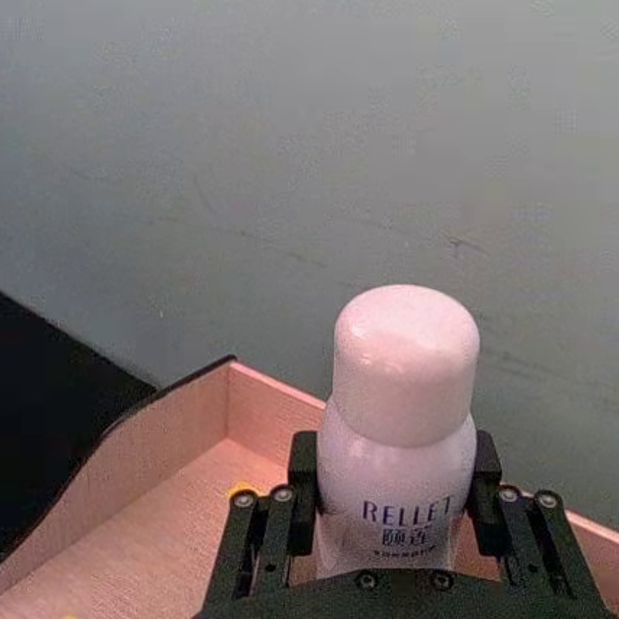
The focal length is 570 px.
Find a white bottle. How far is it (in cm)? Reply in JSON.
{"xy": [395, 437], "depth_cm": 12.8}
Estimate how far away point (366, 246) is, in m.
0.367
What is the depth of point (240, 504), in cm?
13.6
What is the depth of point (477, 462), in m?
0.147
